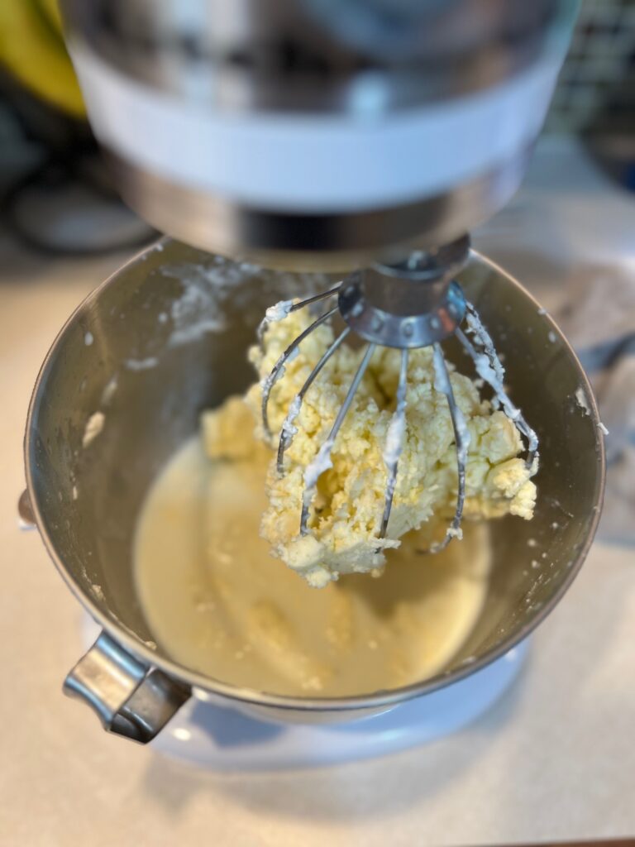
> how wide the bowl rim at (274, 698) is? Measure in mm. Tell me briefly.
190 millimetres
> Ranking the bowl rim at (274, 698) and the mixer base at (328, 740) by distance from the camera, which comes out farther? Answer in a sentence.
The mixer base is more distant.
> Tell me the distance from the viewpoint to the whisk wire at (459, 443). Measure in mm. Tell me briefly.
Somewhere near 390 millimetres.
